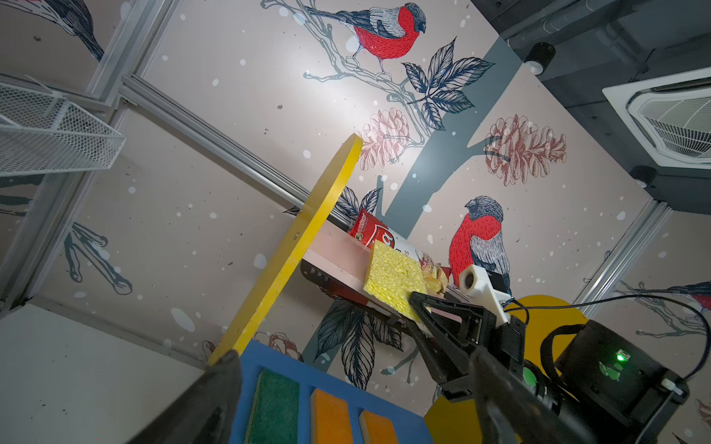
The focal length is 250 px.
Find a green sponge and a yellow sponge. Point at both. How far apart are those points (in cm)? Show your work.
Green sponge: pixel (272, 426), depth ≈ 35.1 cm
Yellow sponge: pixel (393, 278), depth ≈ 32.3 cm
Gap across the image ≈ 26.1 cm
Depth gap = 35.1 - 32.3 = 2.8 cm
Straight-line distance = sqrt(gap across the image^2 + depth gap^2) = sqrt(26.1^2 + 2.8^2) = 26.2 cm
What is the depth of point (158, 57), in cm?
44.1
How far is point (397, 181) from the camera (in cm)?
59.4
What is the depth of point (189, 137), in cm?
48.2
